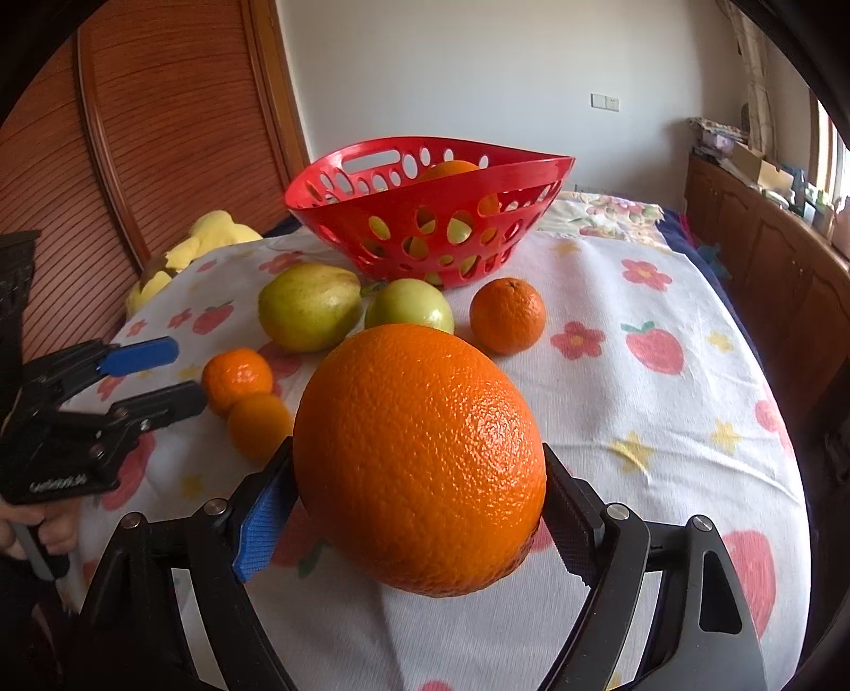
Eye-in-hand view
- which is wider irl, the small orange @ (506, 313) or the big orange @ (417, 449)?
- the big orange
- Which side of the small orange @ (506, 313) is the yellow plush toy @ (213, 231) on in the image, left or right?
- left
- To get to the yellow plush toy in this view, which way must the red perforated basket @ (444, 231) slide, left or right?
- left
